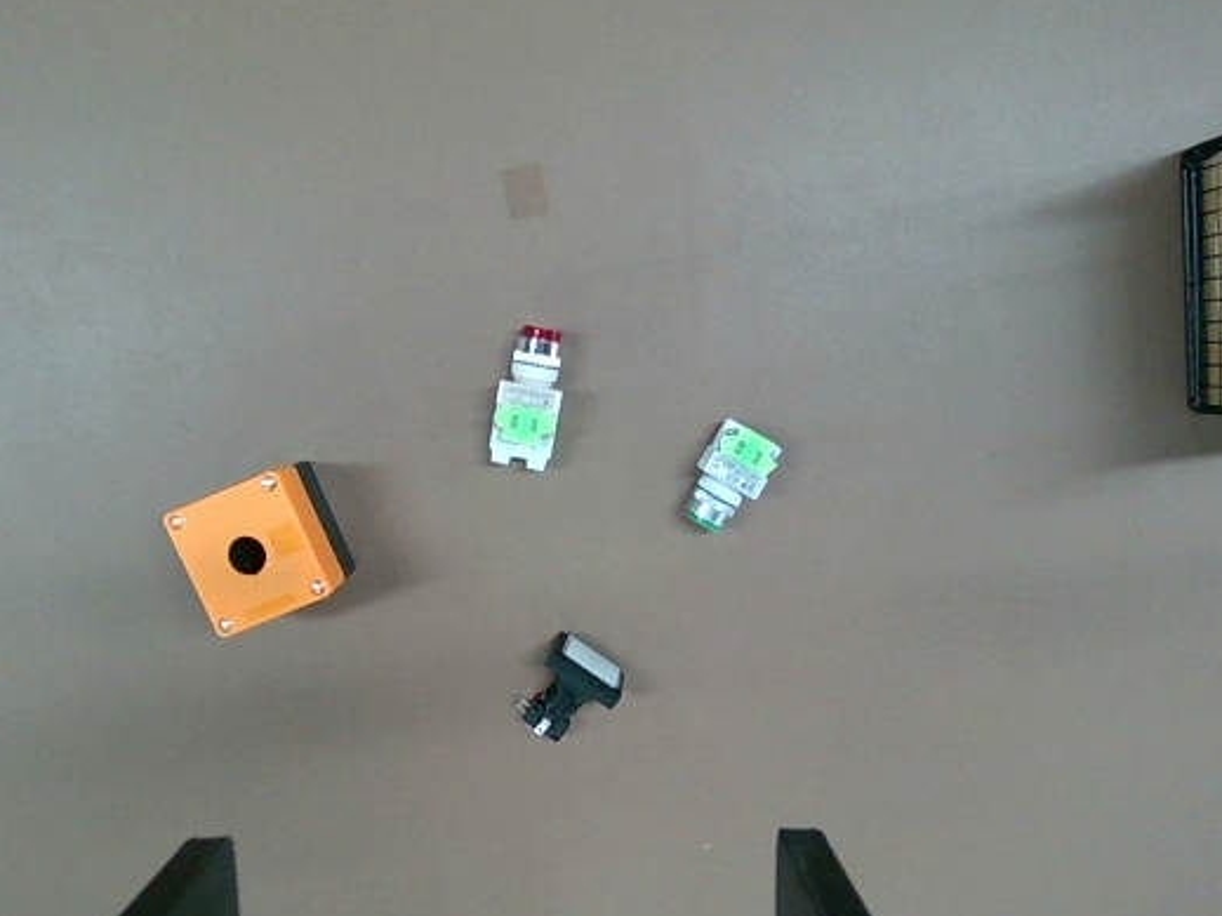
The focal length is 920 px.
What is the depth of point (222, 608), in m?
0.51
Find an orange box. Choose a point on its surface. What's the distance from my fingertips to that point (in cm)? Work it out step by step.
Where the fingertips would meet: at (513, 854), depth ≈ 16.4 cm
Orange box: at (262, 547), depth ≈ 52.0 cm
Ahead = object depth - fingertip depth = 52.0 - 16.4 = 35.6 cm
Right of the fingertips ≈ -16.5 cm
Down from the fingertips ≈ -4.1 cm
Distance = √(ahead² + right² + down²) = √(35.6² + (-16.5)² + (-4.1)²) = 39.5 cm
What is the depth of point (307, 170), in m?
0.54
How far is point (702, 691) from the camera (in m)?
0.59
